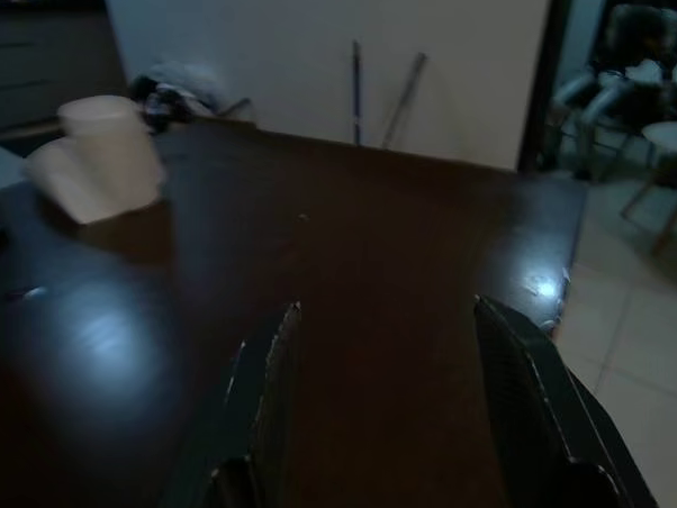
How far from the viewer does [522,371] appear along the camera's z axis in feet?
0.265

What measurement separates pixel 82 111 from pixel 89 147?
0.142 feet

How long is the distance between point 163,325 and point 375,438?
19.6cm

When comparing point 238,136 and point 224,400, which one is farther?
point 238,136

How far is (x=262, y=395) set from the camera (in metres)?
0.076

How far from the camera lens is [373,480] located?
0.806ft

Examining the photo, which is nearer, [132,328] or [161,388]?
[161,388]

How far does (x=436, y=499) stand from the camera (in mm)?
234

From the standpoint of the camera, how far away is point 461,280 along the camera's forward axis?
0.401 metres

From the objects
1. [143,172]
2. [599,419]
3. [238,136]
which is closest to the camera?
[599,419]

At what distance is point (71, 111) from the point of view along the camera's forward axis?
20.20 inches

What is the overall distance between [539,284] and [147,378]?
1.039 ft

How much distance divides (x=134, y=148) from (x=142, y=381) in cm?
31.7

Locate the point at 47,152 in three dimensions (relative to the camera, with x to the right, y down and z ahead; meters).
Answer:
(-0.322, -0.113, 0.519)

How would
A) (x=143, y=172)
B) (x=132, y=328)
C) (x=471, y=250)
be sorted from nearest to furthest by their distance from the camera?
(x=132, y=328), (x=471, y=250), (x=143, y=172)

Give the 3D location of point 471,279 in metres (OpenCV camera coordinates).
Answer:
(0.117, 0.022, 0.401)

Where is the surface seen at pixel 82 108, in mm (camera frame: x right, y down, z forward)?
(-285, -162, 521)

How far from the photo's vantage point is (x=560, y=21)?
117.7cm

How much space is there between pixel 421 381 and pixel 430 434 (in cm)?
4.2

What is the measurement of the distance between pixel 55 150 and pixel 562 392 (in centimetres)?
58.4

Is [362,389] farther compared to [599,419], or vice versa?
[362,389]

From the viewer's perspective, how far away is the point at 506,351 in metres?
0.089

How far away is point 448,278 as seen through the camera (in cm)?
40.5
